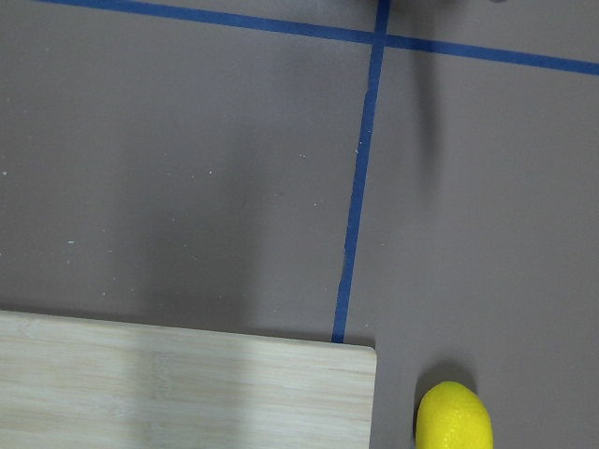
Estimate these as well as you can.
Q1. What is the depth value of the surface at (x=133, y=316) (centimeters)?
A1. Estimated at 36.2 centimeters.

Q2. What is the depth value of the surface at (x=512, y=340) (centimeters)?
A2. Estimated at 36.1 centimeters.

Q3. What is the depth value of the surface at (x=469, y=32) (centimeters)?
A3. Estimated at 35.9 centimeters.

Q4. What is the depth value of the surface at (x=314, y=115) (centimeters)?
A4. Estimated at 36.0 centimeters.

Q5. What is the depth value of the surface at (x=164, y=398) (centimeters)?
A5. Estimated at 34.8 centimeters.

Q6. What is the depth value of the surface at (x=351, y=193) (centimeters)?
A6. Estimated at 36.0 centimeters.

